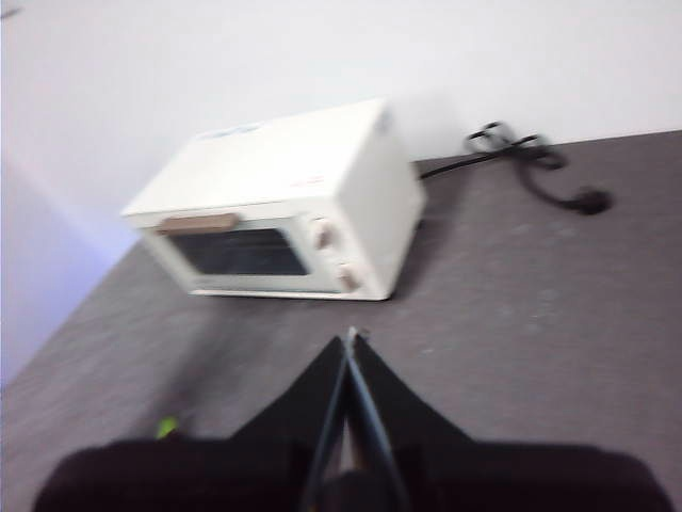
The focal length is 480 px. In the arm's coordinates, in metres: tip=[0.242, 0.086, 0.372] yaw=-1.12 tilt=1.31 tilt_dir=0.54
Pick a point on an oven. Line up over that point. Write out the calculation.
Oven: pixel (281, 203)
Where the gripper would land: below the image
Error right in the image ≈ -0.126 m
Error up in the image ≈ 0.375 m
Image right, in the arm's axes = (cos(yaw), sin(yaw)) = (cos(-1.12), sin(-1.12)) = (0.436, -0.900)
Image up, in the arm's axes = (-sin(yaw), cos(yaw)) = (0.900, 0.436)
Move = error right × image right + error up × image up = -0.126 × (0.436, -0.900) + 0.375 × (0.900, 0.436) = (0.283, 0.277) m
Target = tip + move = (0.242, 0.086) + (0.283, 0.277) = (0.525, 0.363) m
Length of the move = √(0.283² + 0.277²) = 0.396 m
Lined up before the move (within 0.02 m)? 0.396 ≥ 0.02, so no
